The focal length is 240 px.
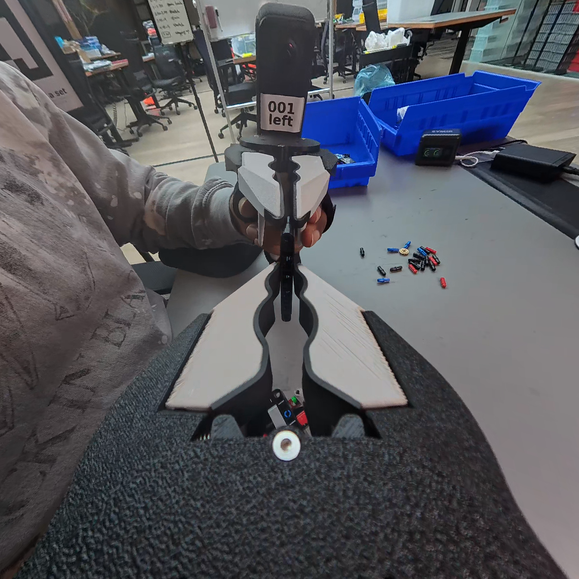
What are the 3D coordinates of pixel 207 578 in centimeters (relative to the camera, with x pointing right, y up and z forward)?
(-1.2, -4.3, 3.6)

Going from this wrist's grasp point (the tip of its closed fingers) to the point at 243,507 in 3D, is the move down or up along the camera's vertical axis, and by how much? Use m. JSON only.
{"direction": "down", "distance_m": 0.053}

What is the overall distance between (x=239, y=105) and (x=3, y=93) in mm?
2427

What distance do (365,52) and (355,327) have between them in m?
2.755

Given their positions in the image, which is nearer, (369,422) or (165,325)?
(369,422)

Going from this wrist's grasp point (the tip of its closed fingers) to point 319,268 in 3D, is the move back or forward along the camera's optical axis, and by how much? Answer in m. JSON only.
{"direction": "forward", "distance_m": 0.210}

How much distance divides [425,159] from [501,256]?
12.06 inches

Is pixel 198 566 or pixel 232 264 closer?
pixel 198 566

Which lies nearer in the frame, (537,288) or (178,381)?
(178,381)

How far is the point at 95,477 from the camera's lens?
0.164ft

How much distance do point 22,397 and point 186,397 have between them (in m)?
0.190

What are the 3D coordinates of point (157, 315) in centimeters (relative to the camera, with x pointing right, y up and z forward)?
(-17.4, -3.4, 32.0)

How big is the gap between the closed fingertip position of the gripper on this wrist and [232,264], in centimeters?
23.6

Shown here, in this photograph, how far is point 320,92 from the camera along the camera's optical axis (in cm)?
207.1

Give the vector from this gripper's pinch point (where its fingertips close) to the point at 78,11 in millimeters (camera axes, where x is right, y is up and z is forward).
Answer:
(-3659, 4812, 4061)

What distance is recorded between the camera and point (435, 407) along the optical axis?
0.063 m

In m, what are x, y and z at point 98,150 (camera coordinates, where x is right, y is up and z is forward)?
(-0.247, 0.180, 0.314)

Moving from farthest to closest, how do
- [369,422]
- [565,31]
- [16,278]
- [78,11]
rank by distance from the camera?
[78,11] > [565,31] > [16,278] > [369,422]

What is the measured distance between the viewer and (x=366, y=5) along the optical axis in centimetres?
241.8

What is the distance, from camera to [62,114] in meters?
0.286

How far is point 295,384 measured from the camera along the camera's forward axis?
0.822 feet

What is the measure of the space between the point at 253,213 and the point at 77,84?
2.468 feet

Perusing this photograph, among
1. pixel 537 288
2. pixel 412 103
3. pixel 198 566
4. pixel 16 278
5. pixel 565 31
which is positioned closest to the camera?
pixel 198 566

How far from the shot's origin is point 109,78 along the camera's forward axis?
11.674 ft

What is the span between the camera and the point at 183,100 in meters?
4.391

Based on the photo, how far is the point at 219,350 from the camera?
0.079 m

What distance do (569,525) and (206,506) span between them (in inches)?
10.43
